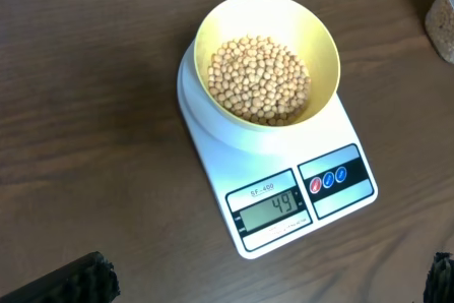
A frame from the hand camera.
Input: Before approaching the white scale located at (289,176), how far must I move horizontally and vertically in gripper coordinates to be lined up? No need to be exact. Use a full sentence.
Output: To center the white scale located at (289,176) on the tool axis, the gripper moves 0.02 metres to the right and 0.08 metres down.
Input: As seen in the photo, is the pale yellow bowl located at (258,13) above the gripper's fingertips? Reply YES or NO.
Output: YES.
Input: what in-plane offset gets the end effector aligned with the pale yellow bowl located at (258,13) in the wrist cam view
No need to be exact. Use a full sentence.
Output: The in-plane displacement between the gripper axis and the pale yellow bowl located at (258,13) amounts to 0.01 metres to the left and 0.06 metres up.
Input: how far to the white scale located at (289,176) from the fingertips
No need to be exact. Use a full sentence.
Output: The white scale located at (289,176) is located 0.21 metres from the end effector's fingertips.
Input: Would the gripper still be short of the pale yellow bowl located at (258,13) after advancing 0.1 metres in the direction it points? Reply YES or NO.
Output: YES
